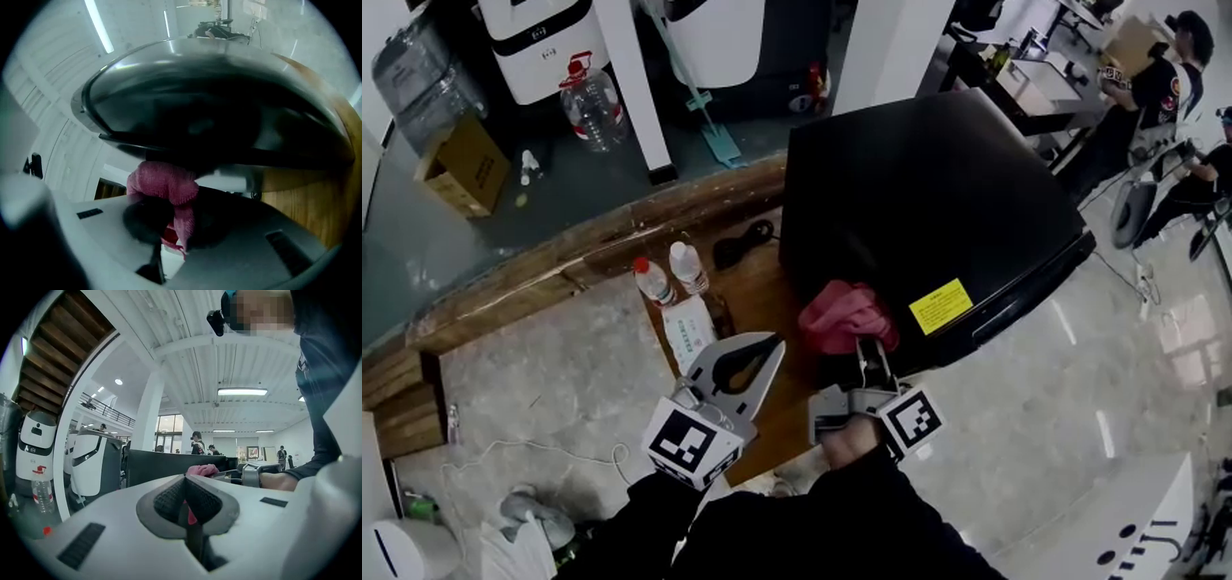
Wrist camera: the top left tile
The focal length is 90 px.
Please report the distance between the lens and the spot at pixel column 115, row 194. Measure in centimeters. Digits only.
143.8

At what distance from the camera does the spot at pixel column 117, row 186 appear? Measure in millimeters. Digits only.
1497

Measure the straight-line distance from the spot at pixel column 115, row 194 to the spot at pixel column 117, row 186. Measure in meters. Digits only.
0.198

